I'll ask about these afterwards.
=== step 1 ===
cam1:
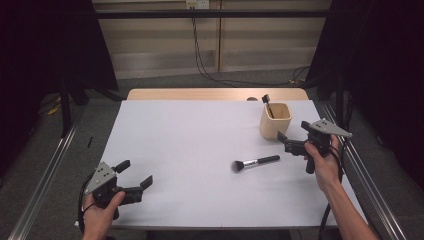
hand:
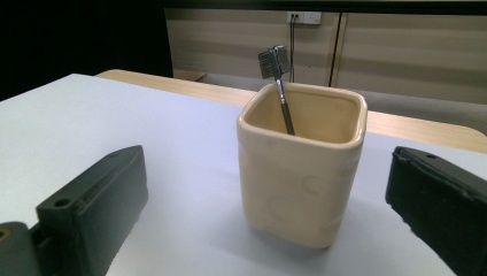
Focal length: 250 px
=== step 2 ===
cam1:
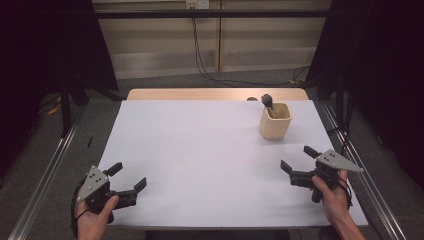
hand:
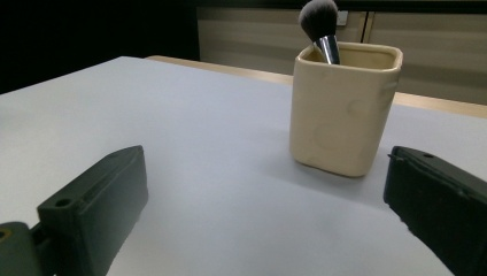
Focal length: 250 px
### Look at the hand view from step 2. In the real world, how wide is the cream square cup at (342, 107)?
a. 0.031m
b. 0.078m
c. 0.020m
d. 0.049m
b.

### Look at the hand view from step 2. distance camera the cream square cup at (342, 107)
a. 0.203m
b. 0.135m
a.

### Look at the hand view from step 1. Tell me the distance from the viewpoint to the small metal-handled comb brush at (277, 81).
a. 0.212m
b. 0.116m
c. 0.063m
a.

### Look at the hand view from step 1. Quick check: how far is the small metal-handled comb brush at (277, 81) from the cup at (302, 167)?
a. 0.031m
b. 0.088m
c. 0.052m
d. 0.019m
b.

